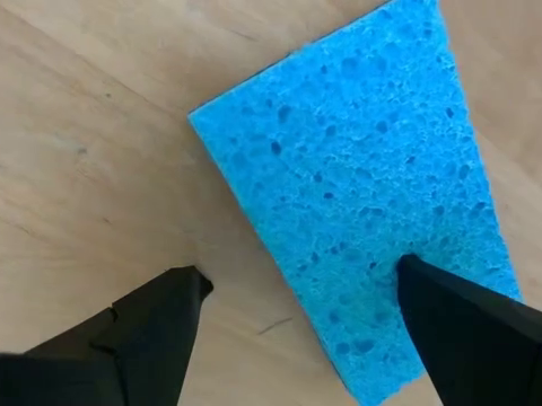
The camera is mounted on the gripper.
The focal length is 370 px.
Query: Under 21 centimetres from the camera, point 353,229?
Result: yes
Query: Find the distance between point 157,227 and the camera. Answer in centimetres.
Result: 10.1 centimetres
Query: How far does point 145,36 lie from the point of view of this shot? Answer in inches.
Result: 3.5 inches
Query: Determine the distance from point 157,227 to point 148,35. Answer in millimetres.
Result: 49 millimetres
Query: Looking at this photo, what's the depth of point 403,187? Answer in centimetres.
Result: 9.6 centimetres
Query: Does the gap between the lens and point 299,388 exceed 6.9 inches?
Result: no
